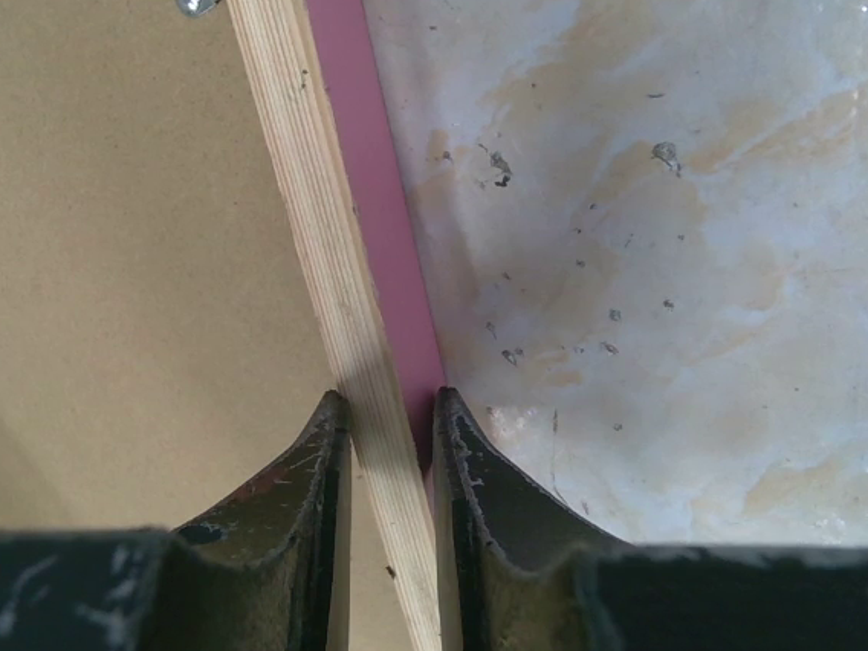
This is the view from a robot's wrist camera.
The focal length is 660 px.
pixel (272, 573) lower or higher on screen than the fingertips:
lower
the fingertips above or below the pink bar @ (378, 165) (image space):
below
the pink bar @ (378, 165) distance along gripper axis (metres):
0.023
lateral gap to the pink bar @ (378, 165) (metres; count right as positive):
-0.004
